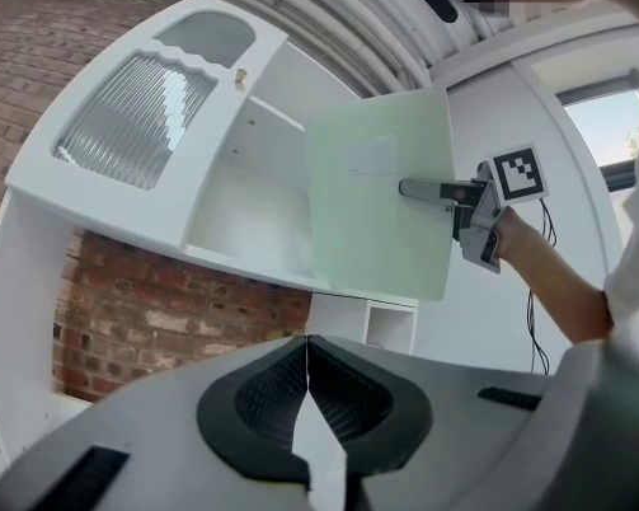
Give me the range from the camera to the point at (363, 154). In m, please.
I'd say 0.275 metres.
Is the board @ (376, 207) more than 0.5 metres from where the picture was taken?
no
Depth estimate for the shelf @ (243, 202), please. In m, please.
I'd say 0.524 metres.
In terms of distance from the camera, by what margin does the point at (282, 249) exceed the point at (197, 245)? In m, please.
Looks like 0.152 metres.
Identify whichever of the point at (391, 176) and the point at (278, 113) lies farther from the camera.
The point at (278, 113) is more distant.
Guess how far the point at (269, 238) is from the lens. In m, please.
0.574 metres from the camera.
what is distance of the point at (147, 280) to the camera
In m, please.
Approximately 0.401 metres.
